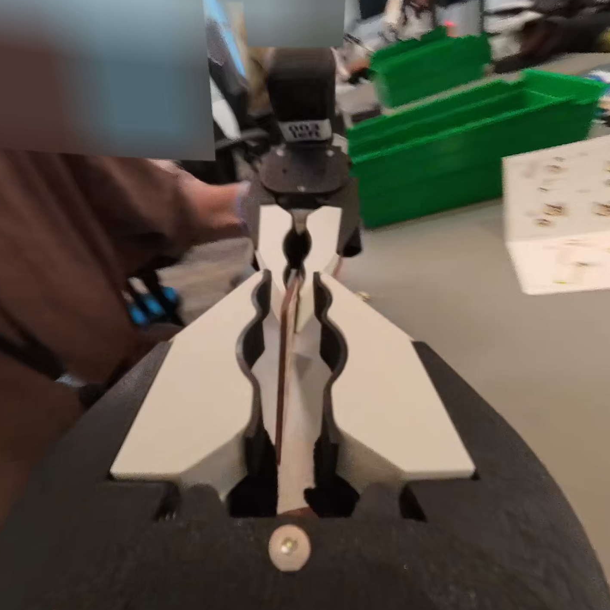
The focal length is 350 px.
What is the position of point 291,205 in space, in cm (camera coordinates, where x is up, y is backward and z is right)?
(8.1, -28.2, -1.1)

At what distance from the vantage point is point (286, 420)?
0.282 m

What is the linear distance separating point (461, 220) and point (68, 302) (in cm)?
46.0

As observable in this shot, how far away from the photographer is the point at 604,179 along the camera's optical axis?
0.342 meters

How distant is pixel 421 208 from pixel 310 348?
271mm

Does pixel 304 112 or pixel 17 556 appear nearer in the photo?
pixel 17 556

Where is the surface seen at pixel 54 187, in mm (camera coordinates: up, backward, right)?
(118, -343, -253)

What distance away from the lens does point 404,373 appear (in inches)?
3.35

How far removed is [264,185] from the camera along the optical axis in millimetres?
276

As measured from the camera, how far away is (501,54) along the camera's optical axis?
3.284 ft

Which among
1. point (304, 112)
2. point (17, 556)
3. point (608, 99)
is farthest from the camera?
point (608, 99)

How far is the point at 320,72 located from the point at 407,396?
8.13 inches

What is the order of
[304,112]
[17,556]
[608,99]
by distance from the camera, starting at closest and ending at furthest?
[17,556]
[304,112]
[608,99]

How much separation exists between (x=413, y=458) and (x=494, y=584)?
0.071 feet

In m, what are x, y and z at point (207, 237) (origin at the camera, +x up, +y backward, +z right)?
(0.096, -0.486, -0.138)

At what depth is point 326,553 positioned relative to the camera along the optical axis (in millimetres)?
49

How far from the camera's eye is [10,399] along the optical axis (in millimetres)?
263

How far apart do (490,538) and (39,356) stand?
1.128 feet

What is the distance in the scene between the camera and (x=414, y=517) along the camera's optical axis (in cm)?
6.2

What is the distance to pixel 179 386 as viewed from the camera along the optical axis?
0.080 metres

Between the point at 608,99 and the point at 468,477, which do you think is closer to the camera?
the point at 468,477
